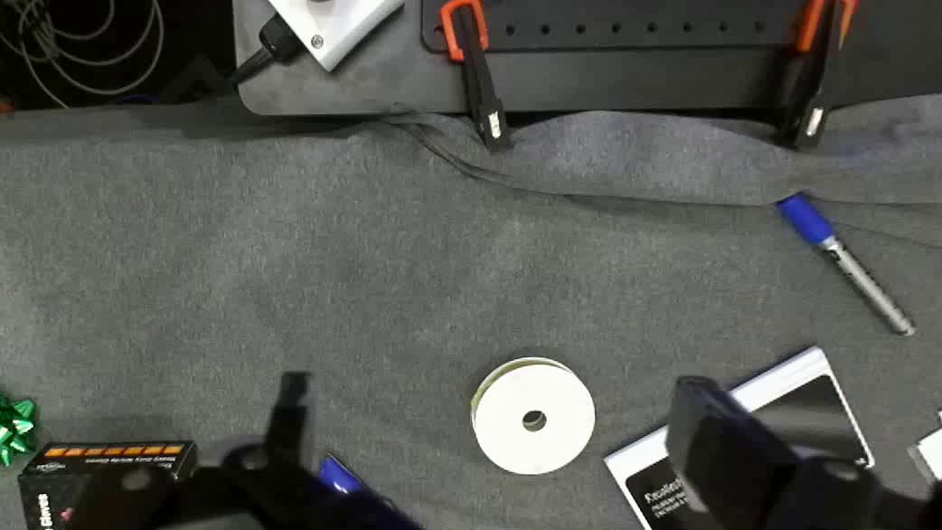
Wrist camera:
the white spool seen at (x=534, y=417) grasp width:
100 mm
the white spool seen at (x=534, y=417) distance from lens:
573 mm
